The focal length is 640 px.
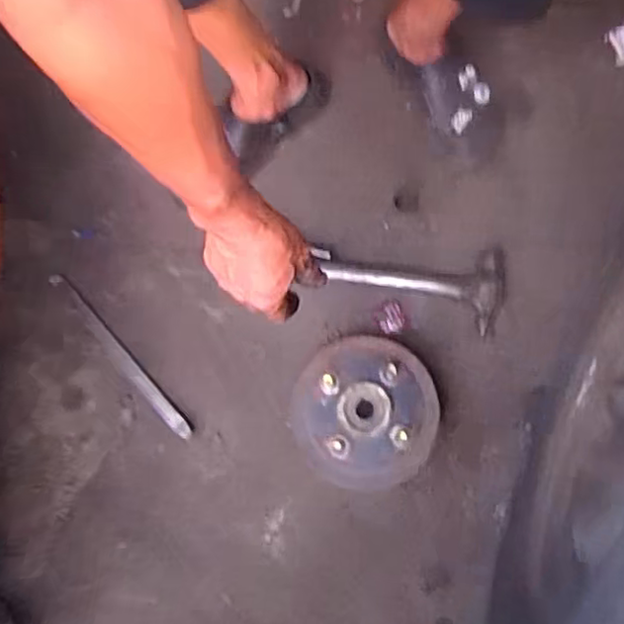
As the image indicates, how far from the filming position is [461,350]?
2.577 feet

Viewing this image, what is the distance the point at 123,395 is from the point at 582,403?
0.55m

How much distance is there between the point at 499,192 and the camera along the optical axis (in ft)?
2.61

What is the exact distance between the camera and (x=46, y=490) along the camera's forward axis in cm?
81.2

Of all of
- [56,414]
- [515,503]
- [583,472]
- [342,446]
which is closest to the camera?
[583,472]

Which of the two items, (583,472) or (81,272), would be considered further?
(81,272)

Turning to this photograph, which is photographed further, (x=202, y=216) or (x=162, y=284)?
(x=162, y=284)

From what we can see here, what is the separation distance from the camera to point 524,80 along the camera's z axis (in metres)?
0.83

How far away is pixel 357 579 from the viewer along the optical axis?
0.77m

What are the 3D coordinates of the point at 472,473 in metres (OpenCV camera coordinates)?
(0.188, 0.184, 0.764)

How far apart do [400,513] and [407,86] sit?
54.8cm

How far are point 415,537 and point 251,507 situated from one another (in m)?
0.19

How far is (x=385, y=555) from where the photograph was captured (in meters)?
0.77

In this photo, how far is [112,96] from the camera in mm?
332

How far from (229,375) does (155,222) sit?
21.7 centimetres

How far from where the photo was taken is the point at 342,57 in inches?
34.17

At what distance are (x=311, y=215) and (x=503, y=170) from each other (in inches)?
10.03

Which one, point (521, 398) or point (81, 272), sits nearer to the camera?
point (521, 398)

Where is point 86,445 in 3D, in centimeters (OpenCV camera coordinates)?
(-27.4, 15.9, 83.2)

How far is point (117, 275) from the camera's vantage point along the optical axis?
0.86 meters

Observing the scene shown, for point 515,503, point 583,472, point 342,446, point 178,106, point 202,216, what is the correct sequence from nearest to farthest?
1. point 178,106
2. point 202,216
3. point 583,472
4. point 515,503
5. point 342,446

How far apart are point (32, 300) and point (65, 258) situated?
0.07 meters

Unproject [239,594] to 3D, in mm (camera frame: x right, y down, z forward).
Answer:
(-78, 311, 765)
